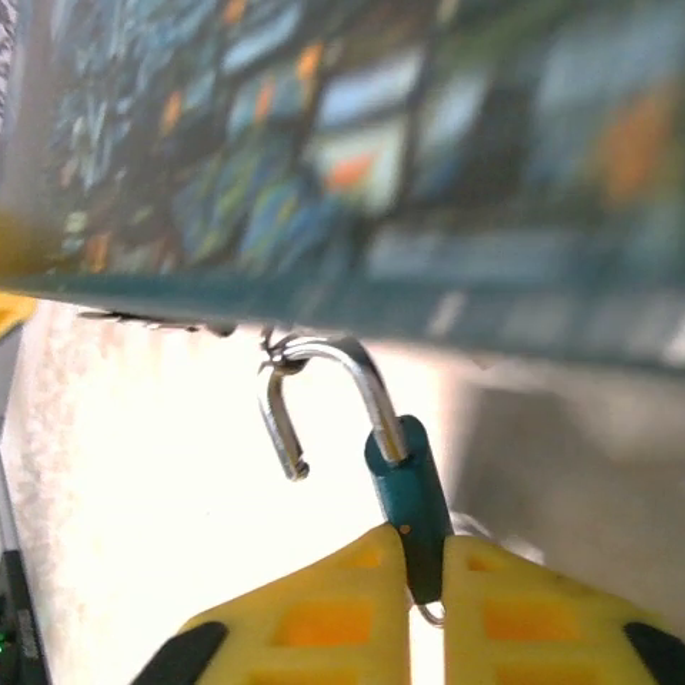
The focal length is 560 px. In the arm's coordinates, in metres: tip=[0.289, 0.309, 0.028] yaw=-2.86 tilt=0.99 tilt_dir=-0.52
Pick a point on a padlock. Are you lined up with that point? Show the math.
Padlock: pixel (410, 493)
Where the gripper would land if lowered vertically: (501, 548)
Offset right in the image ≈ 0.000 m
Offset up in the image ≈ 0.010 m
Image right, in the arm's axes = (cos(yaw), sin(yaw)) = (cos(-2.86), sin(-2.86)) = (-0.961, -0.278)
Image up, in the arm's axes = (-sin(yaw), cos(yaw)) = (0.278, -0.961)
Move = offset right × image right + offset up × image up = 0.000 × (-0.961, -0.278) + 0.010 × (0.278, -0.961) = (0.003, -0.010) m
New position = tip + move = (0.289, 0.309) + (0.003, -0.010) = (0.292, 0.299) m
Length of the move = √(0.003² + (-0.010)²) = 0.010 m
Lined up (within 0.02 m)? 0.010 < 0.02, so yes
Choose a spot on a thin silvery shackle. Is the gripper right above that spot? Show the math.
Thin silvery shackle: pixel (377, 407)
Where the gripper would land if lowered vertically: (501, 548)
Offset right in the image ≈ 0.002 m
Offset up in the image ≈ 0.024 m
Image right, in the arm's axes = (cos(yaw), sin(yaw)) = (cos(-2.86), sin(-2.86)) = (-0.961, -0.278)
Image up, in the arm's axes = (-sin(yaw), cos(yaw)) = (0.278, -0.961)
Move = offset right × image right + offset up × image up = 0.002 × (-0.961, -0.278) + 0.024 × (0.278, -0.961) = (0.005, -0.024) m
New position = tip + move = (0.289, 0.309) + (0.005, -0.024) = (0.294, 0.285) m
Length of the move = √(0.005² + (-0.024)²) = 0.025 m
Lined up (within 0.02 m)? 0.025 ≥ 0.02, so no
